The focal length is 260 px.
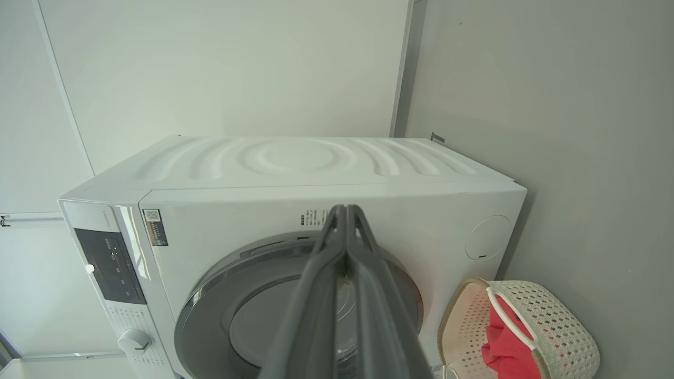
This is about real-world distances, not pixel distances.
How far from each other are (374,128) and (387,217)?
630 mm

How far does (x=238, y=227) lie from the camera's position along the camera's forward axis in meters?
0.415

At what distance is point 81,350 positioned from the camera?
3.745ft

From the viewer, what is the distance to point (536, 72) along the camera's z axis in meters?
0.513

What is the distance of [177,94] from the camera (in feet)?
2.745

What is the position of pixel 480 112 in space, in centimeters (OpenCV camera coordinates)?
(37.5, -24.3, 67.1)

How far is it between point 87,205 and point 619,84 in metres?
0.833

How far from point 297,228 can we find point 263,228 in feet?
0.179

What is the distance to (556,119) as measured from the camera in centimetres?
48.3

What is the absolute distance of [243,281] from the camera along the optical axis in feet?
1.392

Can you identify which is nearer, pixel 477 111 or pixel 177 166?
pixel 177 166

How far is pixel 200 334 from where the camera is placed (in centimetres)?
45.9

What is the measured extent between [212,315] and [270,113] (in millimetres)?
697

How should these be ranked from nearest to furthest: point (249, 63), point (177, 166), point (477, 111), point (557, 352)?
1. point (557, 352)
2. point (177, 166)
3. point (477, 111)
4. point (249, 63)

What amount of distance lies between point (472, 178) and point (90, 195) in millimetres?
654

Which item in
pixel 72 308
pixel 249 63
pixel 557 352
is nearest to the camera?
pixel 557 352

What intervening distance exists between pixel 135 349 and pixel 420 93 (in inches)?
41.82

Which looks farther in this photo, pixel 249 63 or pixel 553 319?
pixel 249 63

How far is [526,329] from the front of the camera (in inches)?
15.73

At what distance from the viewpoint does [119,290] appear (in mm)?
433

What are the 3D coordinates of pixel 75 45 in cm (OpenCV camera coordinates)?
(-78.4, -48.1, 73.5)

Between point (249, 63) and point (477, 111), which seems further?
point (249, 63)

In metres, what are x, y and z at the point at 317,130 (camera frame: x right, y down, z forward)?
(-0.071, -0.283, 0.966)
